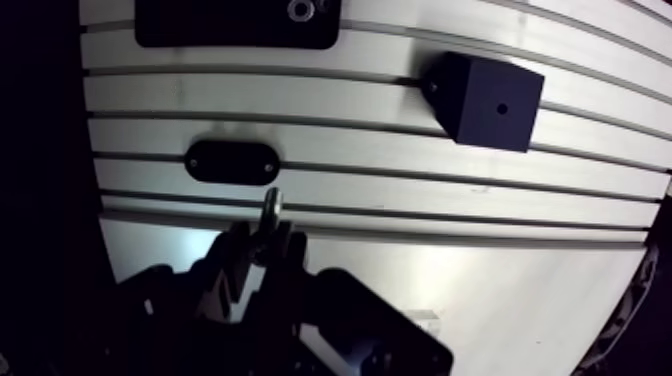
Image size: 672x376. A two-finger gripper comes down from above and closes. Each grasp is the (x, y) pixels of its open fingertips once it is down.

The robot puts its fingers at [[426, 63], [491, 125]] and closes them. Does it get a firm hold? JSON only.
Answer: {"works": false, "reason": "finger_hits_object"}

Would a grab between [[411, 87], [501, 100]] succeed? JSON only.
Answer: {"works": false, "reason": "finger_hits_object"}

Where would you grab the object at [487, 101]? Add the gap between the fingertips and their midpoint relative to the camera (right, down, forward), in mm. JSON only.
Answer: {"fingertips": [[446, 138], [474, 50]], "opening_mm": 88, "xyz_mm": [118, -94, 327]}

